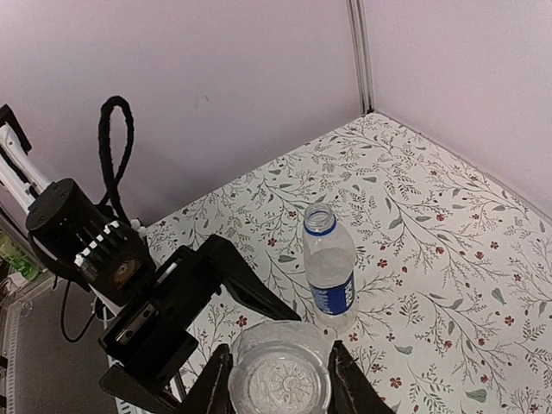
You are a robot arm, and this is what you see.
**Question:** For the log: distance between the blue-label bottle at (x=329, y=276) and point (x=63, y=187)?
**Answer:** 26.4 centimeters.

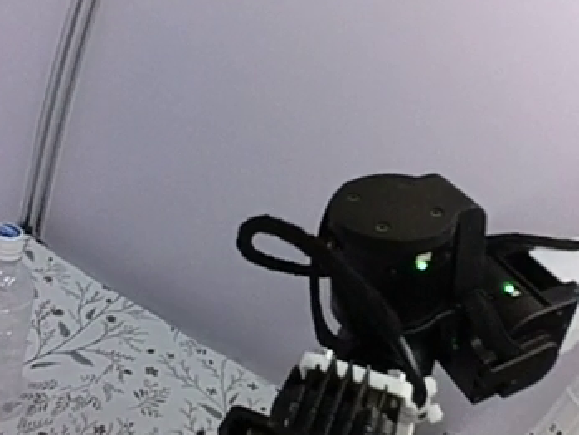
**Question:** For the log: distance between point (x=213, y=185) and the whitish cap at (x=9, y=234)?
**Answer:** 35.8 centimeters.

